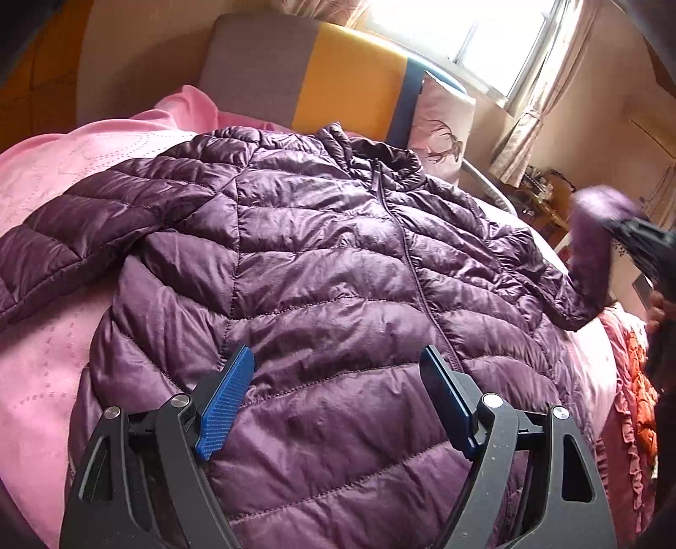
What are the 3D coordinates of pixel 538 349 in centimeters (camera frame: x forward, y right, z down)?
(19.9, 20.0, 6.5)

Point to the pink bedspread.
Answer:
(47, 363)

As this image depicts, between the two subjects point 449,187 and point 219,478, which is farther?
point 449,187

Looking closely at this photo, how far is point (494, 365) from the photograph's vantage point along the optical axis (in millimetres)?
166

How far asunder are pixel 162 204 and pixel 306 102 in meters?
0.84

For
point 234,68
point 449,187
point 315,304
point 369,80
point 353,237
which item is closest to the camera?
point 315,304

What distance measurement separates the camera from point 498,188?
1561 millimetres

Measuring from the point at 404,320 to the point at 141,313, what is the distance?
16.5cm

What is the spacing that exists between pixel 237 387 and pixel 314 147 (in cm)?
29.6

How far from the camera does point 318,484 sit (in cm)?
9.4

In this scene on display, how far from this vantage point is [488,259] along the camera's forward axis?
0.946 ft

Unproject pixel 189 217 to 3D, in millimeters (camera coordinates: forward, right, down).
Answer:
(168, -109, -49)

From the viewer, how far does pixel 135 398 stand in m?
0.09

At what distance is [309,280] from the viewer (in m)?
0.17

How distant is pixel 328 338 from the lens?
0.15m

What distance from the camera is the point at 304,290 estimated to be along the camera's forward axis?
0.17 m

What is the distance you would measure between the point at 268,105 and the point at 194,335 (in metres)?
0.89

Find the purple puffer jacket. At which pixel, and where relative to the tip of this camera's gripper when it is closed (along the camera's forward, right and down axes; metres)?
[321,270], offset (0.050, -0.011, -0.044)

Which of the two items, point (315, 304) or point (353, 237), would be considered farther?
point (353, 237)
